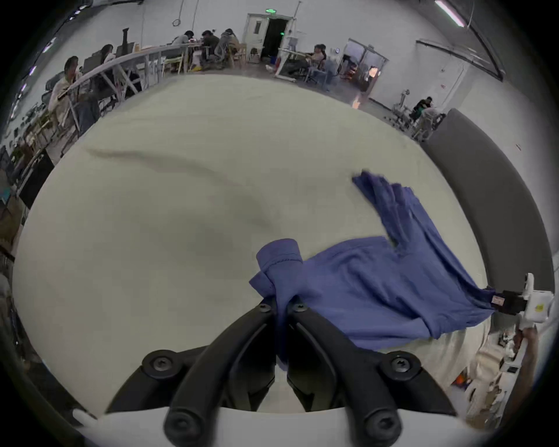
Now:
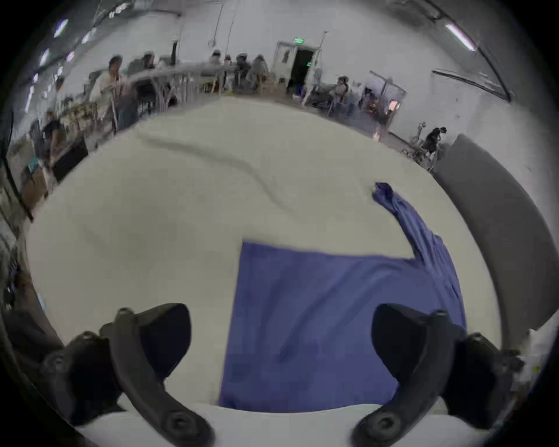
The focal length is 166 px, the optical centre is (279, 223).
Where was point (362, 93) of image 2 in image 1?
[340, 60]
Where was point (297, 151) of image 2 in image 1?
[272, 130]
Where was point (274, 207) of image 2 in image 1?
[247, 218]
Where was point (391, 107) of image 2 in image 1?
[372, 74]
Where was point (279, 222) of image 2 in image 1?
[254, 240]
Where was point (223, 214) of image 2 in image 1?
[183, 239]
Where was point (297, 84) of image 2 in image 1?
[270, 54]
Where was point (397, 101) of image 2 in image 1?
[378, 68]
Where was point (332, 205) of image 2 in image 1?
[319, 201]
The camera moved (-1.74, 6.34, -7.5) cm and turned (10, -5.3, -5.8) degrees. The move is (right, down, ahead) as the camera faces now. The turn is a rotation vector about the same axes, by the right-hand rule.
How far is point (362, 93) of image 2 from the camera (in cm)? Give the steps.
In image 1: (340, 60)
Lens distortion: too large to triangulate
Estimated depth ≈ 441.6 cm
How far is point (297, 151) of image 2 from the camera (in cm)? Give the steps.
In image 1: (272, 130)
Lens distortion: too large to triangulate
Estimated depth ≈ 51.3 cm
